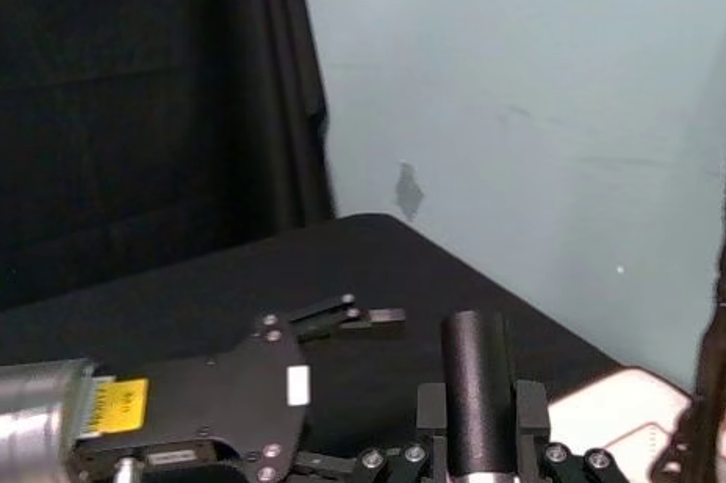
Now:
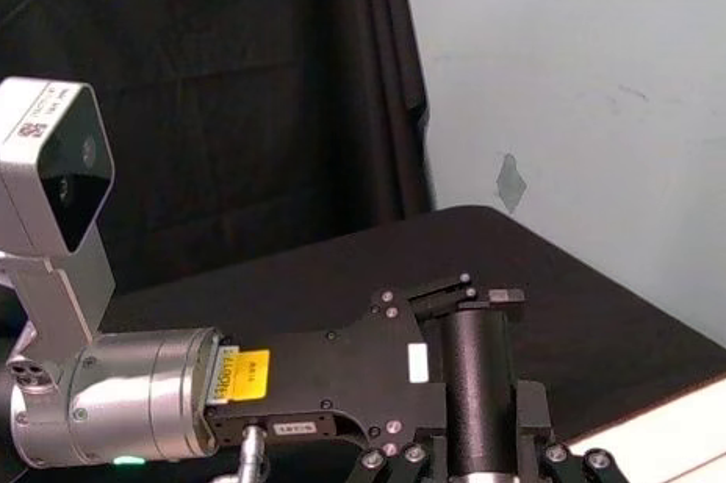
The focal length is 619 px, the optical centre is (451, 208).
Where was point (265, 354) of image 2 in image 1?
[142, 383]
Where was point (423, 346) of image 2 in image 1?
[304, 368]
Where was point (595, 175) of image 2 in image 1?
[486, 188]
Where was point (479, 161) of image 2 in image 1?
[378, 170]
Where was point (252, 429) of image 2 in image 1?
[126, 460]
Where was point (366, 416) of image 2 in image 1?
[244, 441]
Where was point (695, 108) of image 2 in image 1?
[573, 128]
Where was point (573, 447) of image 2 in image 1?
hidden
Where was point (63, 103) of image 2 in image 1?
out of view
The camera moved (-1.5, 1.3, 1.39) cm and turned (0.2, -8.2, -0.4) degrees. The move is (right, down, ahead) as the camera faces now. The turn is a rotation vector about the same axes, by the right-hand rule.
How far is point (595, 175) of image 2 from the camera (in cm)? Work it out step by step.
Same point in image 1: (486, 188)
Lens distortion: small
Corrected for the turn = (486, 188) rotated by (-0.2, 8.2, 0.4) degrees = (576, 190)
Disparity in x = 576 − 595 = -19 px
Pixels from centre = 576 − 451 = 125 px
Depth = (focal length × move right − pixels from centre × move ahead) / disparity = (619 × (-1.5) − 125 × 1.39) / (-19) = (-928.5 − 173.75) / (-19) = -1102.25 / (-19) = 58.0 cm
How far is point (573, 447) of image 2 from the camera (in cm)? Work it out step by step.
Same point in image 1: hidden, so can't triangulate
Depth ≈ 38.5 cm
